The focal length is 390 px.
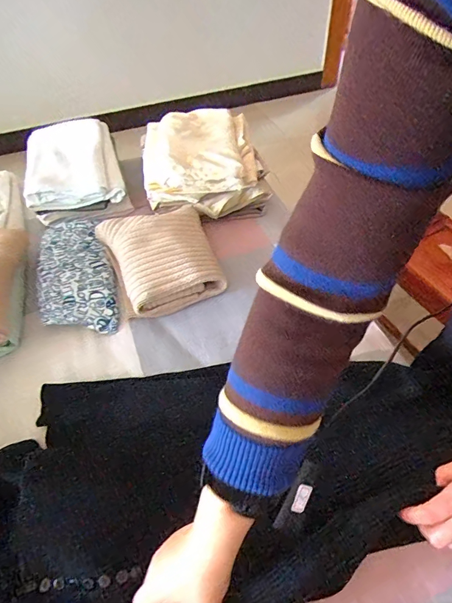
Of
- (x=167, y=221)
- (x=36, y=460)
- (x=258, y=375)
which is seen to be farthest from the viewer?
(x=167, y=221)

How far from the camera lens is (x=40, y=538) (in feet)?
1.433

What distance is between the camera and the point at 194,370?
57.7 cm

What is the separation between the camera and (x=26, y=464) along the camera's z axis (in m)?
0.475

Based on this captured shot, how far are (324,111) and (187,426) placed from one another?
82.02 inches

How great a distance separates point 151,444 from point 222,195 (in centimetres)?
49.8

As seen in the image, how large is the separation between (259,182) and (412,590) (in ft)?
2.228

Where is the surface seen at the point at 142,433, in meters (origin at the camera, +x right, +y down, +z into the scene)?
(-0.111, 0.176, 0.513)

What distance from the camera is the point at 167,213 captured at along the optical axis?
2.539 feet

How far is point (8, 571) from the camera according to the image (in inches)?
16.28

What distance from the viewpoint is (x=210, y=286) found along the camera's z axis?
65.9cm

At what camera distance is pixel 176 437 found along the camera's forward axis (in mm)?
507

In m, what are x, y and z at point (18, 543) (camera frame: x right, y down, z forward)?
(-0.231, 0.270, 0.430)

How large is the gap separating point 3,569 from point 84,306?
36.0 cm

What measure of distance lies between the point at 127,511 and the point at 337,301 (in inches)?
14.37

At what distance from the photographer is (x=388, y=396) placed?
570mm

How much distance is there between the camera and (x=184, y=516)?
1.452ft

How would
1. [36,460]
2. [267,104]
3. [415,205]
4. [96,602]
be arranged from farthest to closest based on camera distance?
[267,104]
[36,460]
[96,602]
[415,205]

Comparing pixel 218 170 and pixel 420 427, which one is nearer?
pixel 420 427

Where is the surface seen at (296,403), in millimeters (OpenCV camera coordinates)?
(55, 79, 298)

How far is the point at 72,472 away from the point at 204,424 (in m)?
0.173

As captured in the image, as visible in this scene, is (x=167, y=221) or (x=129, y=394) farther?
(x=167, y=221)

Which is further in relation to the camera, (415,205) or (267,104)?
(267,104)
